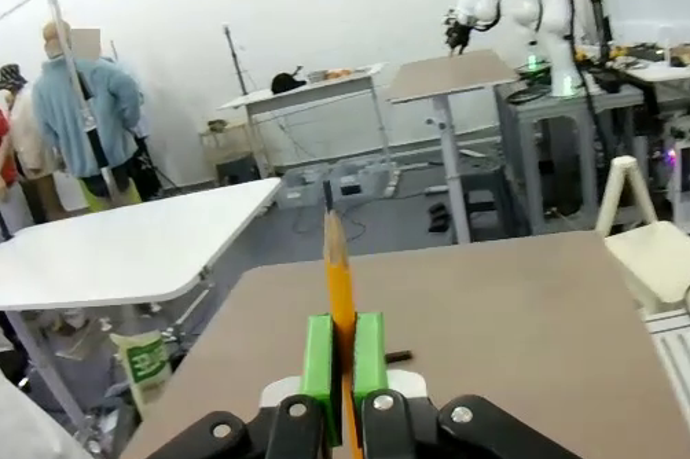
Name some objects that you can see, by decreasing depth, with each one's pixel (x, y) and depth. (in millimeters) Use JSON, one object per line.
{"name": "clear plastic bin", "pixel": [303, 186], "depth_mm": 4002}
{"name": "clear plastic bin", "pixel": [353, 180], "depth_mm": 3701}
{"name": "white table", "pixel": [260, 102], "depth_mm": 3525}
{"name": "blue jacket", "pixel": [116, 103], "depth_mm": 2431}
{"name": "white table", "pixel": [435, 80], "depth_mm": 2388}

